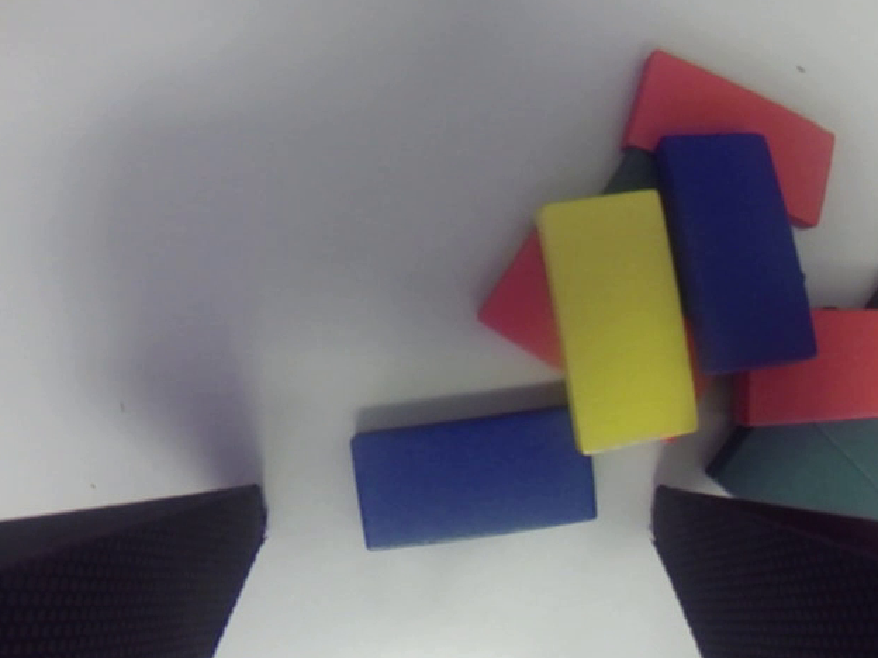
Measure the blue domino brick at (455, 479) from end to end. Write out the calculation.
Real size ≈ 4.1 cm
Opposite edges: (358, 492), (591, 462)
Size in the image = sqrt((591 - 358)^2 + (492 - 462)^2) = 235 px
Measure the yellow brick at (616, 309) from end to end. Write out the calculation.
Real size ≈ 4.2 cm
Opposite edges: (597, 197), (640, 442)
Size in the image = sqrt((640 - 597)^2 + (442 - 197)^2) = 249 px
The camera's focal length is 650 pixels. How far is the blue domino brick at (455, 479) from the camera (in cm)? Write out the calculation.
Depth = focal length * real size / size in the image = 650 * 4.1 / 235 = 11.3 cm
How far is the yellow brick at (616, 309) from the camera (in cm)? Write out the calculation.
Depth = focal length * real size / size in the image = 650 * 4.2 / 249 = 11.0 cm
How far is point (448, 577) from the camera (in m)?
0.117
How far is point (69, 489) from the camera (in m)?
0.115
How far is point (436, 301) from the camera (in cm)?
11.5
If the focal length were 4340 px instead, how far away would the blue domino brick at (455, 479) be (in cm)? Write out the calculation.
Depth = focal length * real size / size in the image = 4340 * 4.1 / 235 = 75.7 cm
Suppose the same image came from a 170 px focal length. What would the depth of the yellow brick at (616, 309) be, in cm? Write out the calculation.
Depth = focal length * real size / size in the image = 170 * 4.2 / 249 = 2.9 cm
